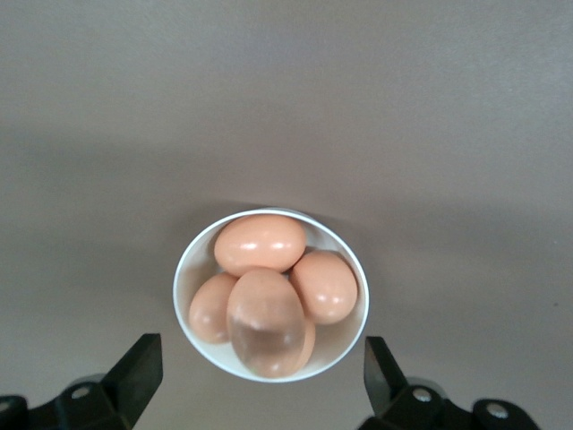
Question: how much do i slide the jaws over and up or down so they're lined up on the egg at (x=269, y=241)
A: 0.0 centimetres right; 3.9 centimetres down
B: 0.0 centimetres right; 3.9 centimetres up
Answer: B

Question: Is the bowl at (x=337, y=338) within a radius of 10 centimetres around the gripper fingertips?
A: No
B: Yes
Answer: B

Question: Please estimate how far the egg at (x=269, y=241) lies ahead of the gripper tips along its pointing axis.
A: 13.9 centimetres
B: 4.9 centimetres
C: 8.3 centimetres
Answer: B

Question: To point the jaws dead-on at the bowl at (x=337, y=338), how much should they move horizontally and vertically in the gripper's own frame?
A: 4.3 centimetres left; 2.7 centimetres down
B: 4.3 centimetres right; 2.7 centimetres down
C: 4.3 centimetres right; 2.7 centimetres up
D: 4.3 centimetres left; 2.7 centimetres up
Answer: B

